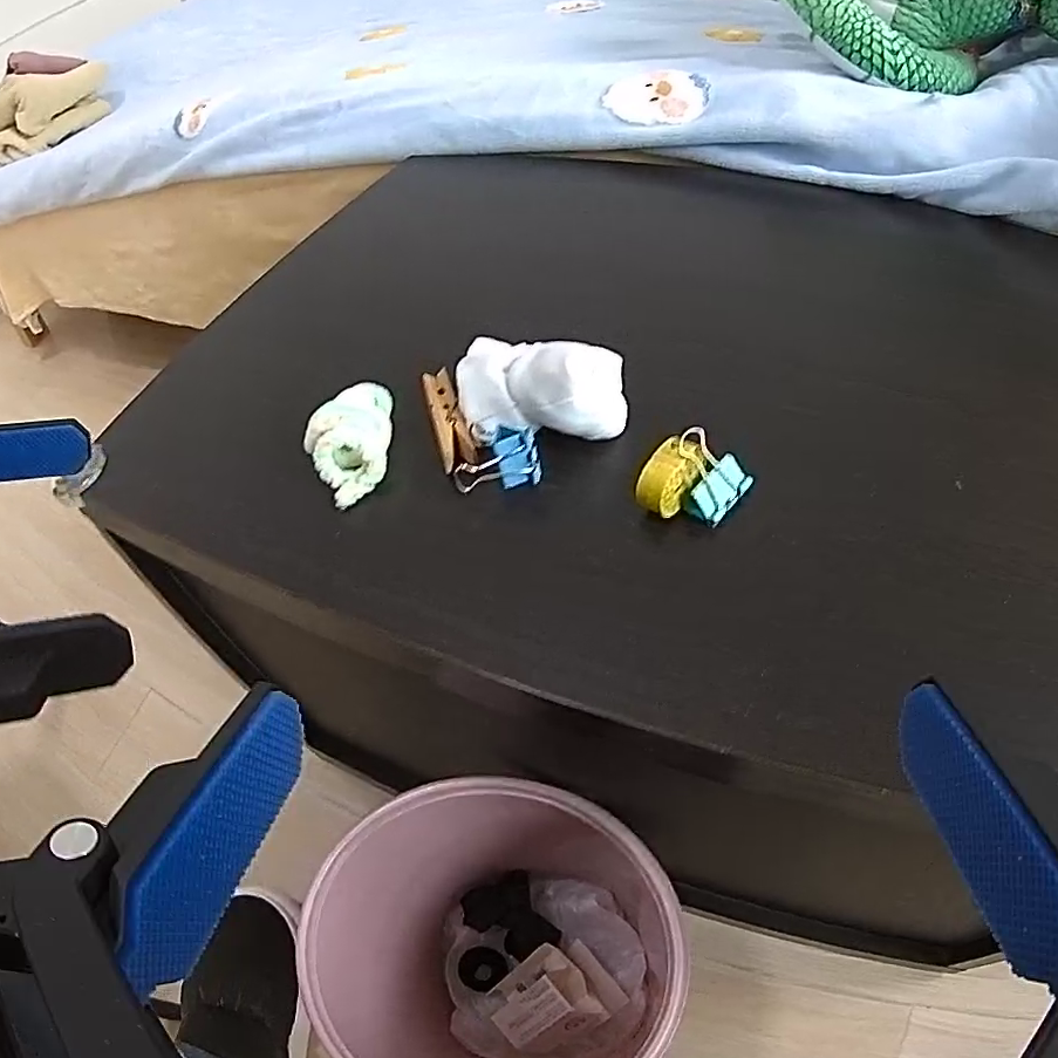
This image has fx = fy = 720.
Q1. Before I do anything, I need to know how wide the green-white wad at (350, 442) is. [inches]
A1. 1.5 inches

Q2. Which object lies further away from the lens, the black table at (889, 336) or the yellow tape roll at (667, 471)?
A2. The black table

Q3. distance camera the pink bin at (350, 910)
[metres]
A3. 0.358 metres

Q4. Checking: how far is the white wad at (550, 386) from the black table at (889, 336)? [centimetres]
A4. 17.5 centimetres

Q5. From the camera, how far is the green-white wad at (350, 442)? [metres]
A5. 0.279 metres

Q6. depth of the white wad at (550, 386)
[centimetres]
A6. 27.6 centimetres

